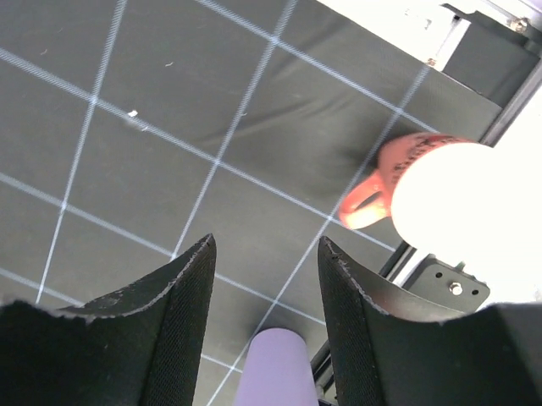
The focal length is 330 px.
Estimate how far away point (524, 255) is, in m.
0.293
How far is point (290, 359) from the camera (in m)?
0.305
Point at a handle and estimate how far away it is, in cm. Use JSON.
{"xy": [373, 211], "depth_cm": 21.6}
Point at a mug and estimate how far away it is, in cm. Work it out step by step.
Location: (398, 154)
Opposite edges: (338, 214), (450, 135)
Size in the image = √((450 − 338)² + (214 − 135)²) = 137 px
Real size ≈ 8.6 cm
Depth = focal length × real size / size in the image = 330 × 8.6 / 137 = 20.7 cm
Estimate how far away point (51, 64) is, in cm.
25.9
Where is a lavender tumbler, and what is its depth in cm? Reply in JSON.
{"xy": [277, 374], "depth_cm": 28.6}
